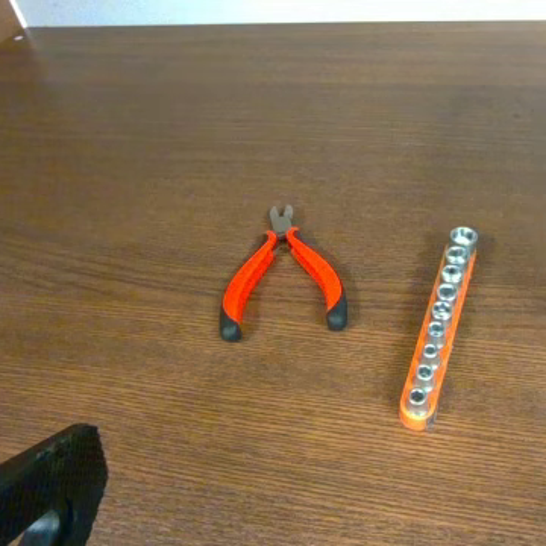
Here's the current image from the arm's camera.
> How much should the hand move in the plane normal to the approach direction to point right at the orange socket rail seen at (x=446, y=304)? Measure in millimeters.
right by 57, down by 58
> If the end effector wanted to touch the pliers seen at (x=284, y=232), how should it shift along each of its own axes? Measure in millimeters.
left by 37, down by 44, forward by 229
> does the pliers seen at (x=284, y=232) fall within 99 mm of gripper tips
No
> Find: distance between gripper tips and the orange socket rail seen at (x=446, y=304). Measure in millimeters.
179
